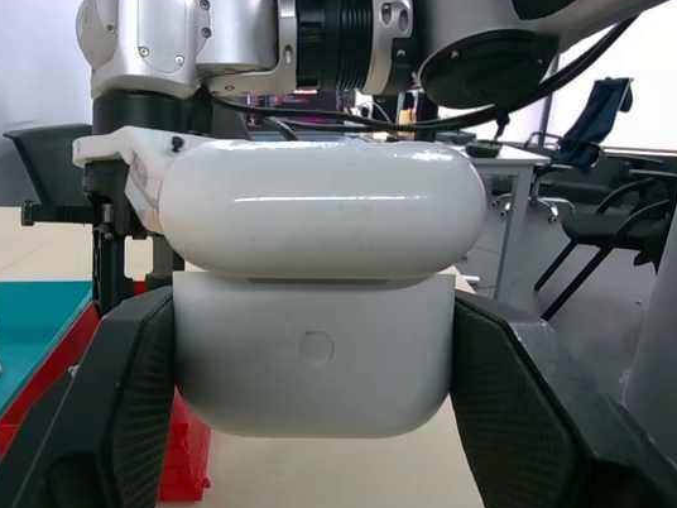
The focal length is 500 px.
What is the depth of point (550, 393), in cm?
6.2
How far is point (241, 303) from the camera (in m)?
0.09
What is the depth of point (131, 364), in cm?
6.9
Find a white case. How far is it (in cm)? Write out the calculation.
Position in the image: (313, 292)
Opposite edges: (176, 355), (451, 355)
Size in pixels = 451 - 176 = 275 px
Actual size: about 4.9 cm
Distance from the camera = focal length * actual size / size in pixels = 500 * 4.9 / 275 = 8.9 cm
